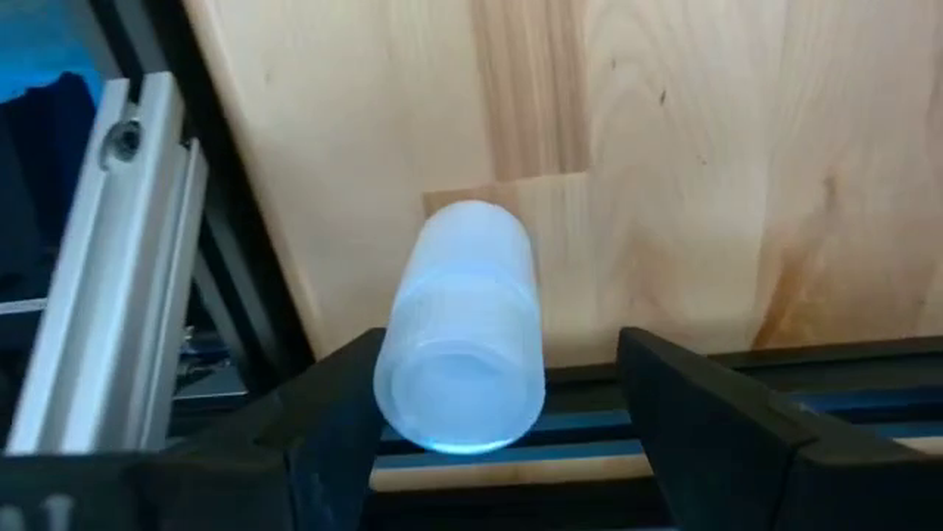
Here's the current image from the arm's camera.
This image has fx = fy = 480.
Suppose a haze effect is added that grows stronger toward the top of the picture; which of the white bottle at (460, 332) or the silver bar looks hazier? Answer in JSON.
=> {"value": "the silver bar"}
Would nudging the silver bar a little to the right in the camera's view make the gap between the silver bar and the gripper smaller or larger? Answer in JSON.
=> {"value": "smaller"}
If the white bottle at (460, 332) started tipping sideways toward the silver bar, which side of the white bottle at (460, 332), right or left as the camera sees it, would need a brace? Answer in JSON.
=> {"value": "left"}
